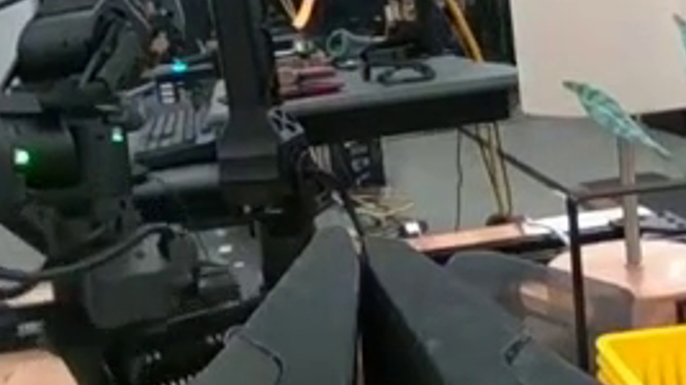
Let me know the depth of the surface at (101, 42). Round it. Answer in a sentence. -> It's 52 cm away.
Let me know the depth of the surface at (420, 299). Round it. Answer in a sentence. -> It's 8 cm away.
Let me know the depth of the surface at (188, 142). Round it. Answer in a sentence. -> It's 114 cm away.
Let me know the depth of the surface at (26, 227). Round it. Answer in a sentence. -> It's 48 cm away.
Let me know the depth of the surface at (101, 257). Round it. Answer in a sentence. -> It's 50 cm away.
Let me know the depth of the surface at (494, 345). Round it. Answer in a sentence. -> It's 7 cm away.
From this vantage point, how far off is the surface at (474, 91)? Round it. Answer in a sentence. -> Its depth is about 112 cm.
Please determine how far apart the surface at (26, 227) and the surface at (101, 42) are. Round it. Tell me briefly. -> approx 12 cm
